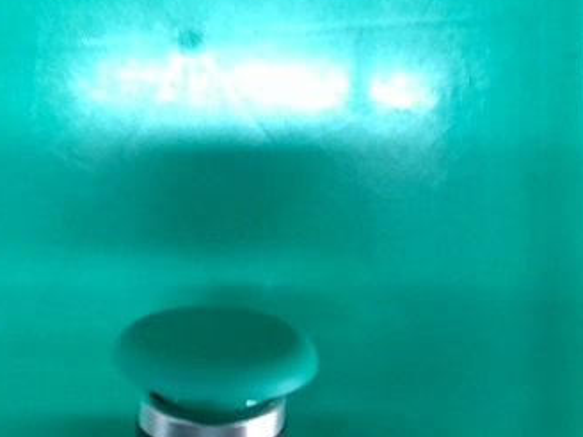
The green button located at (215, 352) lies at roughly 13.3 cm from the camera.
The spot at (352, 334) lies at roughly 19.4 cm from the camera.
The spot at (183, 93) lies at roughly 18.3 cm from the camera.
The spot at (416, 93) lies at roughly 18.7 cm from the camera.
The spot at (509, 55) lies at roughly 18.7 cm from the camera.
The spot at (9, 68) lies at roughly 18.0 cm from the camera.
